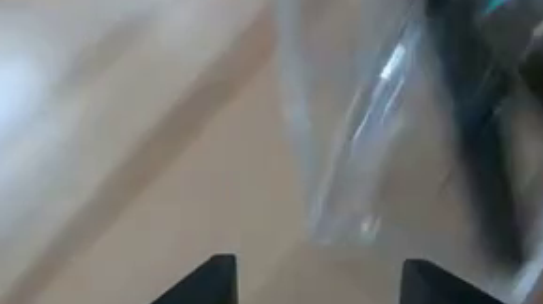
- What's the length of the vector from pixel (487, 55) to pixel (265, 254), in m? Digits only.
= 0.087
- What's the length of the vector from pixel (262, 280) to pixel (476, 83), in m? Digits only.
= 0.082
- What's the length of the vector from pixel (434, 83) to pixel (213, 244), in m? Digits only.
= 0.079
